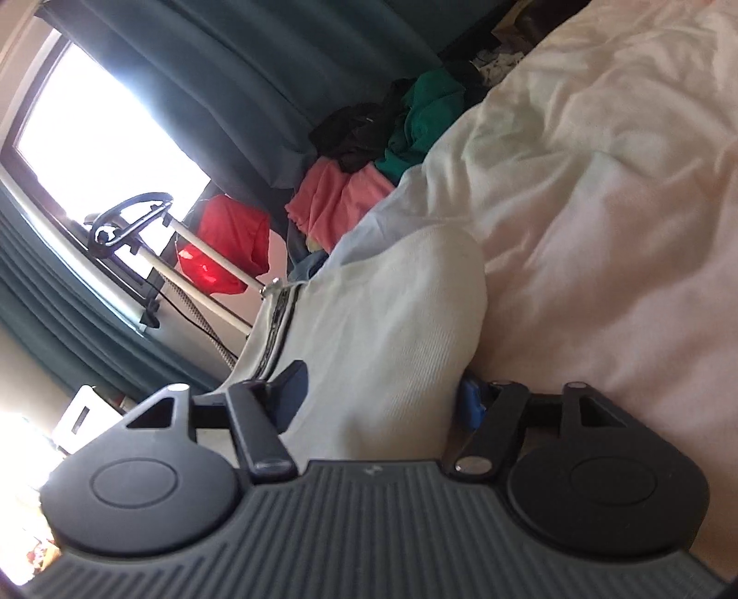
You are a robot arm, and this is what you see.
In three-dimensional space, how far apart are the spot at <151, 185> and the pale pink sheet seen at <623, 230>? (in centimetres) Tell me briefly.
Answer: 160.8 cm
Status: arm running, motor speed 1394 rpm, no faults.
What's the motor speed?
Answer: The motor speed is 1394 rpm.
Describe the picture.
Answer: A gripper faces a pale garment on a rumpled light sheet, with colorful cloths, dark curtains and a bright window behind, all seen at a tilt.
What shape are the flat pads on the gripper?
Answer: Rounded, like discs
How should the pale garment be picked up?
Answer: Pinch a raised fold of the fabric gently and lift slowly so it doesn't snag.
